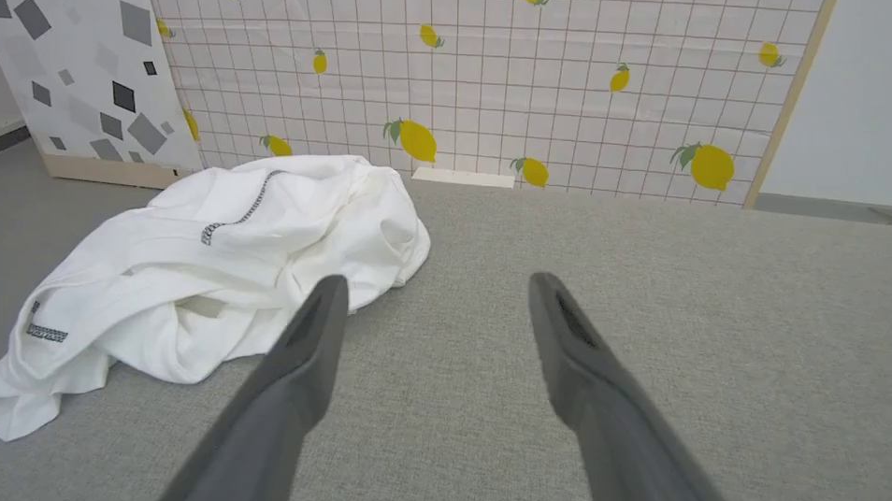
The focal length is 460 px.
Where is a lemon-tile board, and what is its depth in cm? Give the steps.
Position in the image: (573, 64)
Edges: (172, 70), (798, 70)
Size in the image = 798 − 172 = 626 px
Physical size ≈ 123.5 cm
Depth = focal length × physical size ÷ size in the image = 460 × 123.5 ÷ 626 = 90.8 cm
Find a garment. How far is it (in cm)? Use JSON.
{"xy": [174, 294], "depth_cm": 27.1}
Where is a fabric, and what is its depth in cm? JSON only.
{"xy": [814, 335], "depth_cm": 28.1}
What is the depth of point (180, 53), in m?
0.992
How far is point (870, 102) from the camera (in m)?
0.897
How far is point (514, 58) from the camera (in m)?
0.849
